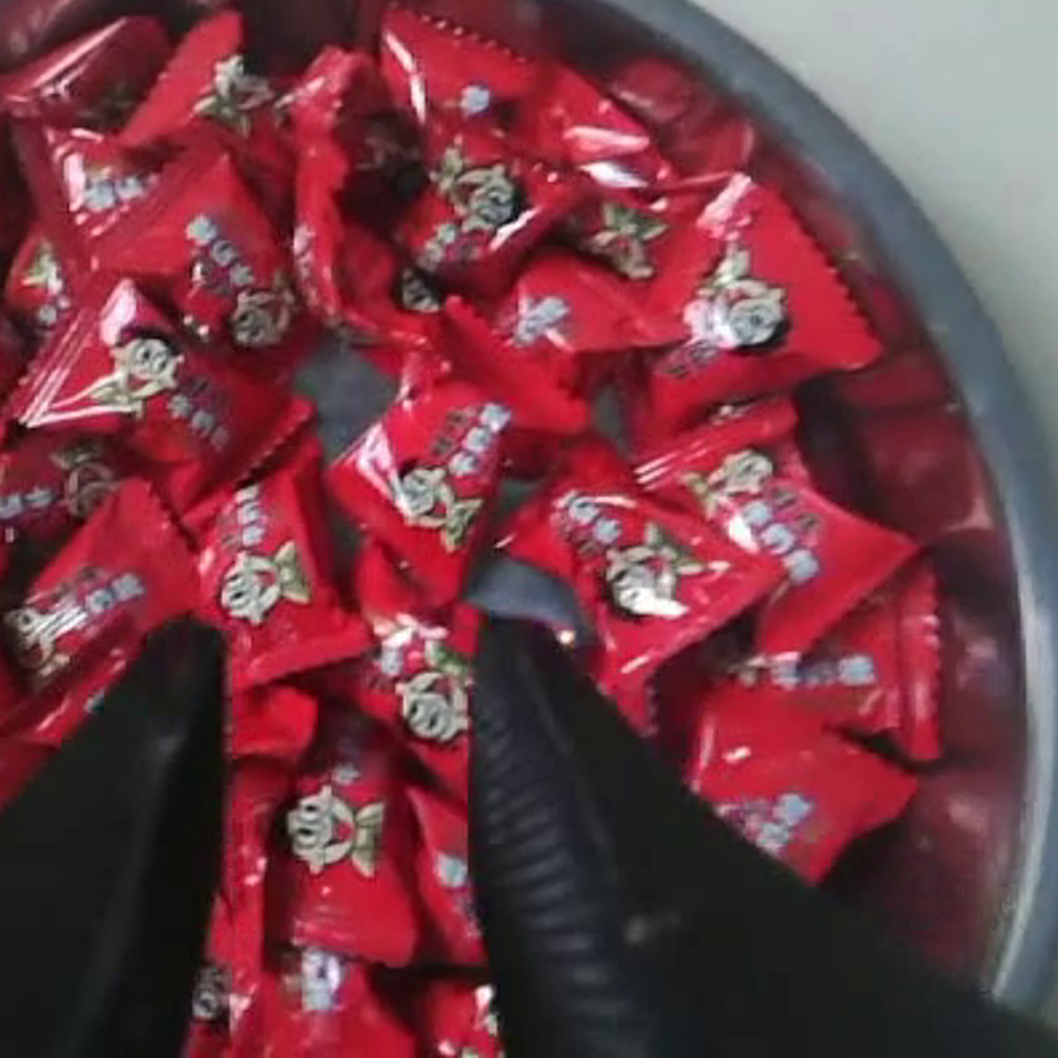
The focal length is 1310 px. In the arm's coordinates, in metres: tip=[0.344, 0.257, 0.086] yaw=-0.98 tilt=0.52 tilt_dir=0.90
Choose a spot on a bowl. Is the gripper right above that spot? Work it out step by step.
Bowl: at (1035, 581)
Going straight down, the gripper lands at: (436, 643)
Error right in the picture ≈ 0.083 m
Error up in the picture ≈ 0.012 m
Picture right, in the arm's axes = (cos(yaw), sin(yaw)) = (cos(-0.98), sin(-0.98)) = (0.557, -0.830)
Picture up, in the arm's axes = (-sin(yaw), cos(yaw)) = (0.830, 0.557)
Move = error right × picture right + error up × picture up = 0.083 × (0.557, -0.830) + 0.012 × (0.830, 0.557) = (0.056, -0.062) m
Target = tip + move = (0.344, 0.257) + (0.056, -0.062) = (0.400, 0.195) m
Length of the move = √(0.056² + (-0.062)²) = 0.084 m
Lined up (within 0.02 m)? 0.084 ≥ 0.02, so no
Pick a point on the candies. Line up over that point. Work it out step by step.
Candies: at (348, 821)
Going straight down, the gripper lands at: (436, 643)
Error right in the picture ≈ -0.012 m
Error up in the picture ≈ -0.027 m
Picture right, in the arm's axes = (cos(yaw), sin(yaw)) = (cos(-0.98), sin(-0.98)) = (0.557, -0.830)
Picture up, in the arm's axes = (-sin(yaw), cos(yaw)) = (0.830, 0.557)
Move = error right × picture right + error up × picture up = -0.012 × (0.557, -0.830) + (-0.027) × (0.830, 0.557) = (-0.029, -0.005) m
Target = tip + move = (0.344, 0.257) + (-0.029, -0.005) = (0.315, 0.252) m
Length of the move = √((-0.029)² + (-0.005)²) = 0.029 m
Lined up to begin with (within 0.02 m)? 0.029 ≥ 0.02, so no
